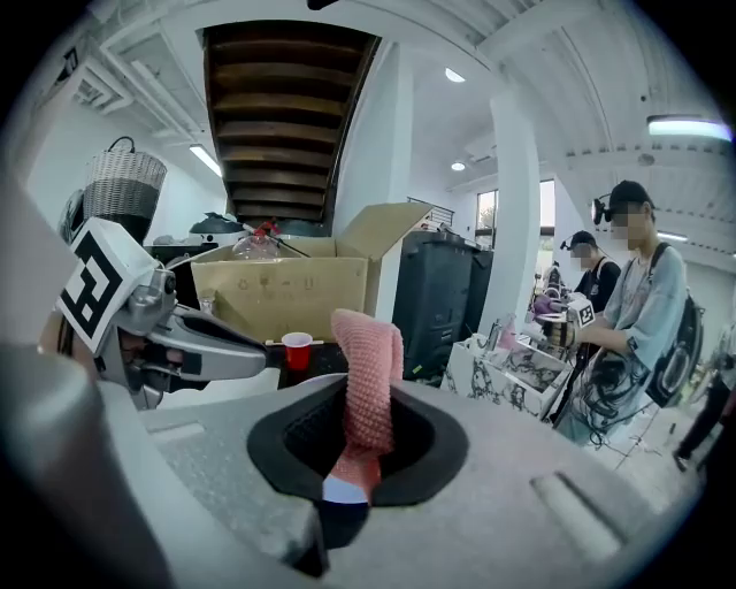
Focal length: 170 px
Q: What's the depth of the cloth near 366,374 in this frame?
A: 81 millimetres
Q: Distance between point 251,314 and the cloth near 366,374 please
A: 505 millimetres
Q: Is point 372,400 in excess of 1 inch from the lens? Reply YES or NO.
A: YES
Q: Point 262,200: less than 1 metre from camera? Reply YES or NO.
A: NO
